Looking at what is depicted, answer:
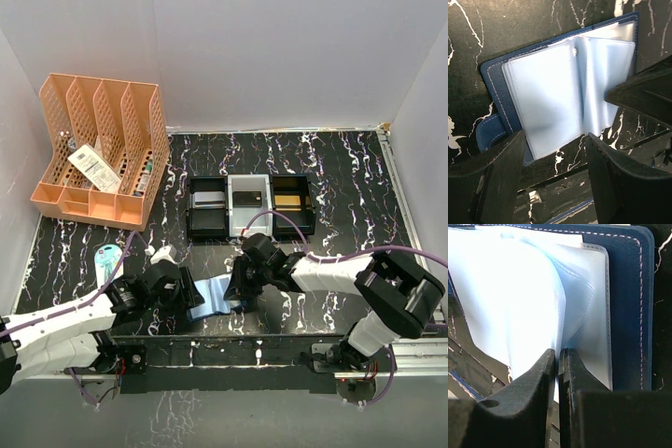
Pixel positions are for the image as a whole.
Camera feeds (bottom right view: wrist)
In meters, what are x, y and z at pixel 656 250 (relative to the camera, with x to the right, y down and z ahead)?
(0.035, -0.031, 0.094)

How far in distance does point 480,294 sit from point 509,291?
0.103 feet

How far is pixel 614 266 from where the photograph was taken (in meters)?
0.102

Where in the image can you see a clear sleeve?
[524, 293]

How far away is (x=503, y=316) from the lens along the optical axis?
0.567 ft

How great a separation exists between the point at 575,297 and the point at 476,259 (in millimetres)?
74

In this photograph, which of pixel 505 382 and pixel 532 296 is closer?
pixel 532 296

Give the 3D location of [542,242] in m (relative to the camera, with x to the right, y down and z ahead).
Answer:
(-0.008, -0.043, 0.122)

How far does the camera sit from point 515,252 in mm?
135

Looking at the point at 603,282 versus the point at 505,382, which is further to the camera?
the point at 505,382

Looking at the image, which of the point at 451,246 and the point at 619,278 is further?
the point at 451,246

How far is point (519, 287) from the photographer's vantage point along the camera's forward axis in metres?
0.147

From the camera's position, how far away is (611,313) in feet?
0.378

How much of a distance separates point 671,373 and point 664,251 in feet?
0.177

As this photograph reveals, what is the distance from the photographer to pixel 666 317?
105 mm

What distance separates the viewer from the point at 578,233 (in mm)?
106

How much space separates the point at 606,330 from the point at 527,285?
50 mm

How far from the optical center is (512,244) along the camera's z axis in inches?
5.29
